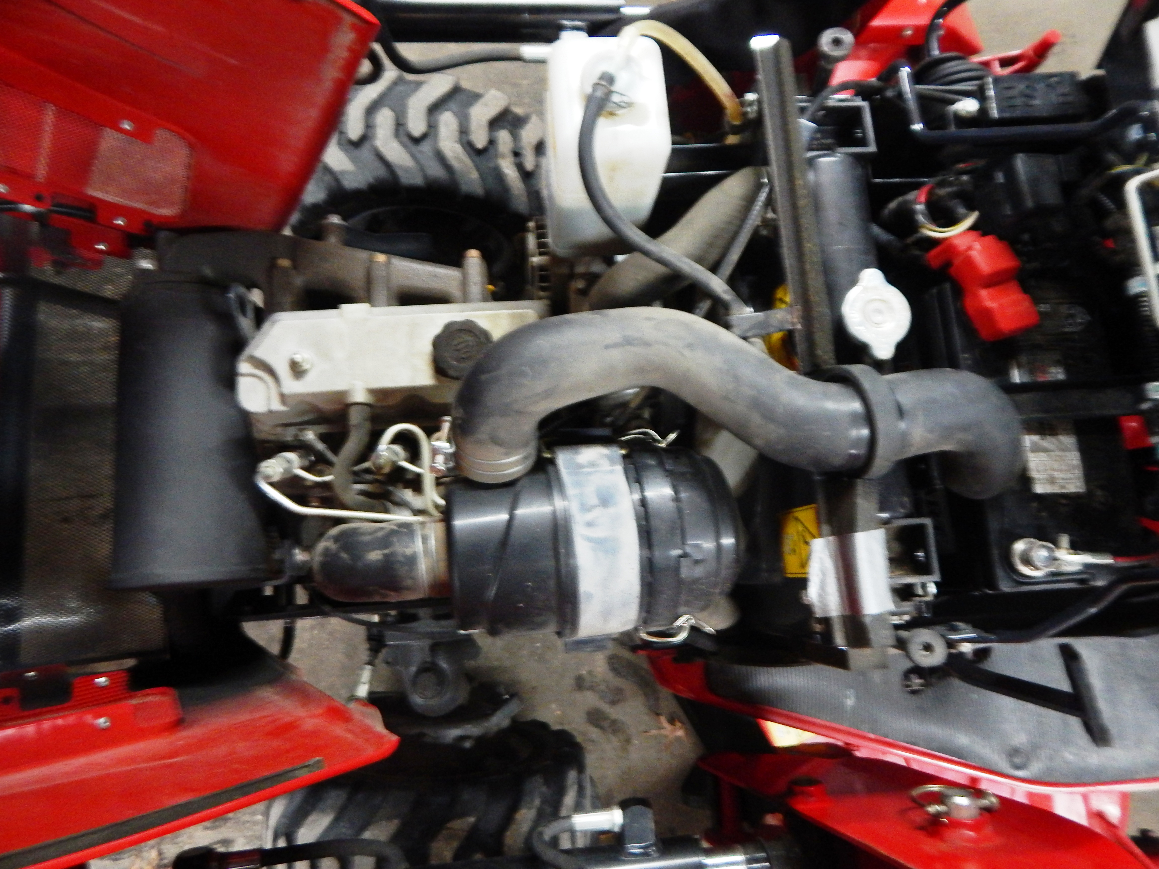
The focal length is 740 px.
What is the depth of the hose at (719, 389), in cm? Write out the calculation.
Edge pixels: (457, 396), (1020, 418)
True size ≈ 41.7 cm
Apparent size = √((1020 - 457)² + (418 - 396)²) = 563 px
Depth = focal length · true size / apparent size = 740 · 41.7 / 563 = 54.8 cm
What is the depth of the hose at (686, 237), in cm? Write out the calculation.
Edge pixels: (588, 309), (763, 171)
True size ≈ 18.4 cm
Apparent size = √((763 - 588)² + (309 - 171)²) = 223 px
Depth = focal length · true size / apparent size = 740 · 18.4 / 223 = 61.1 cm
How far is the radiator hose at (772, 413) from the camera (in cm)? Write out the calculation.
Edge pixels: (456, 399), (1020, 417)
True size ≈ 41.7 cm
Apparent size = √((1020 - 456)² + (417 - 399)²) = 564 px
Depth = focal length · true size / apparent size = 740 · 41.7 / 564 = 54.7 cm
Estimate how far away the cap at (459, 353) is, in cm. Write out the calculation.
Edge pixels: (477, 322), (436, 372)
True size ≈ 5.1 cm
Apparent size = √((477 - 436)² + (372 - 322)²) = 65 px
Depth = focal length · true size / apparent size = 740 · 5.1 / 65 = 58.1 cm
